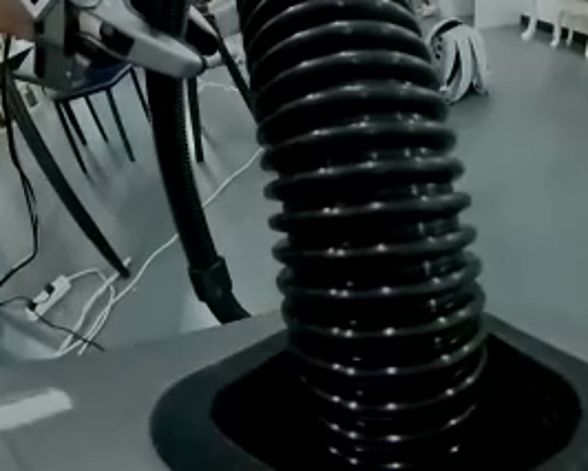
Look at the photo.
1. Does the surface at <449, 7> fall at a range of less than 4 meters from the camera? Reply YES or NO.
YES
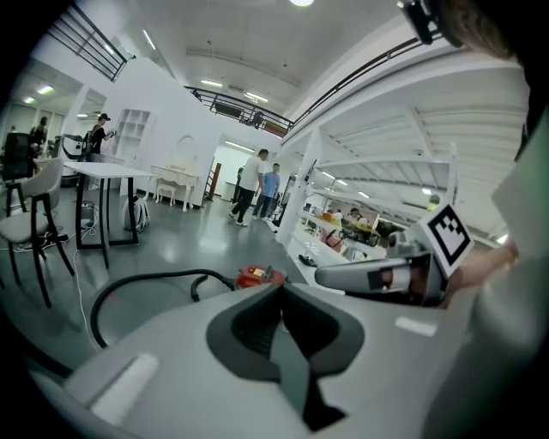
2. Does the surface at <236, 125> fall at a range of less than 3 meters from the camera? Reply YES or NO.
NO
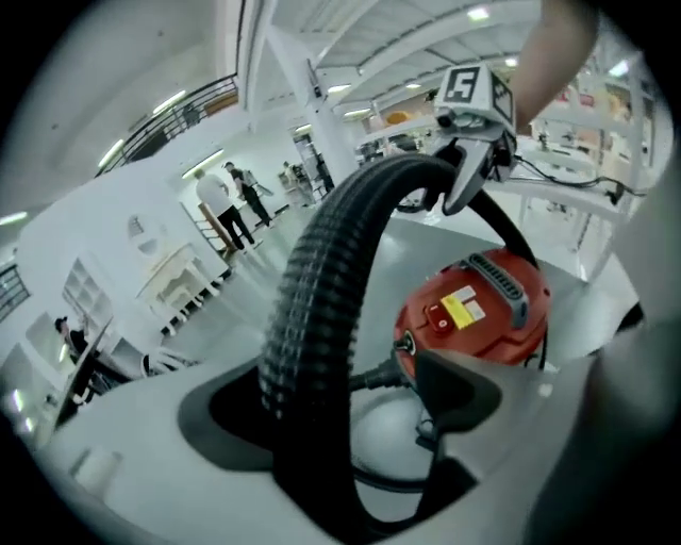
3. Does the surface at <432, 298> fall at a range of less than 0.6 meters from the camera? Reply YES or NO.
YES
